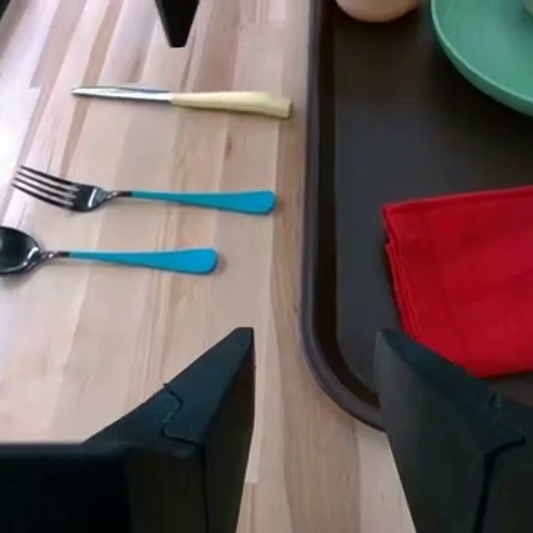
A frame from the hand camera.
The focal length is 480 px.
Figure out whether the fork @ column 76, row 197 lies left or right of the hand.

left

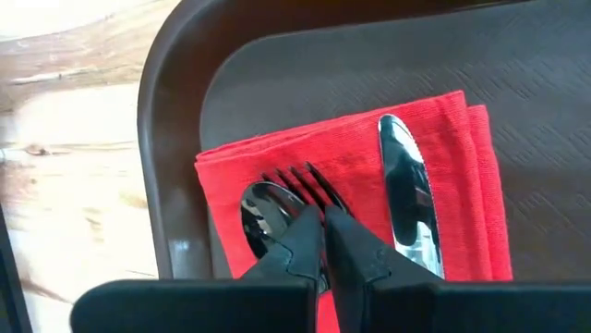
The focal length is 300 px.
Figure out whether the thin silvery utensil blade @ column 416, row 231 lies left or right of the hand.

right

